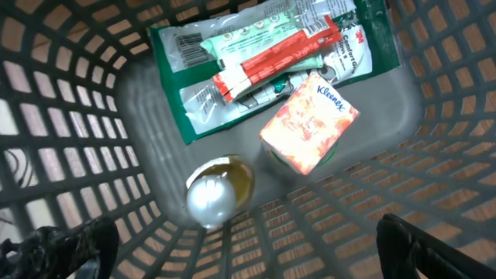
Suppose the grey basket near 90,138 gets bumped rightward in the photo. Does that move it toward the centre?
(A) yes
(B) no
(A)
Drag the grey basket near 90,138 horizontally toward the nearest side edge of the frame. Which of its sides is at the front, left or right?
(A) right
(B) left
(B)
